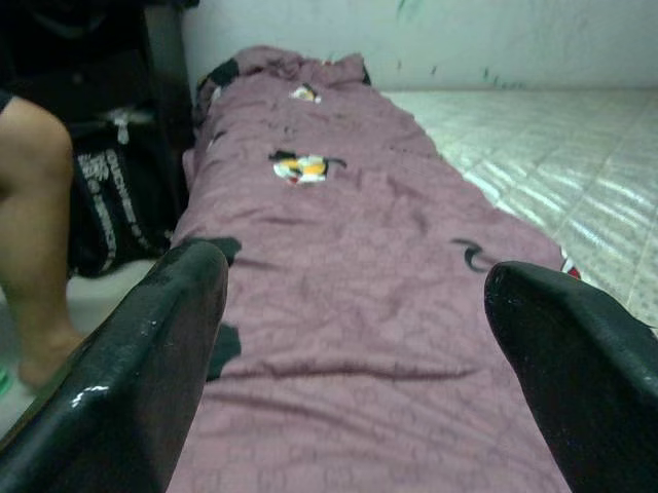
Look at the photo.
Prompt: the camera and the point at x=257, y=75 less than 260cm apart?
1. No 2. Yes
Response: 2.

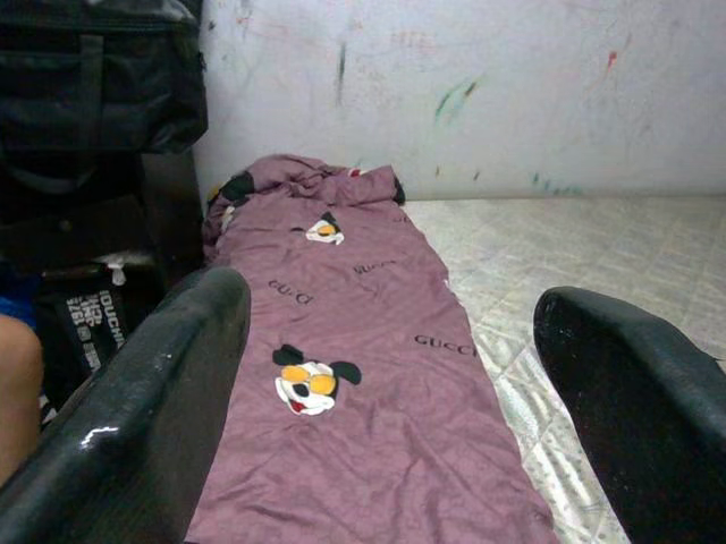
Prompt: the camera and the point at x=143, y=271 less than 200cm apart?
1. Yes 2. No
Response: 1.

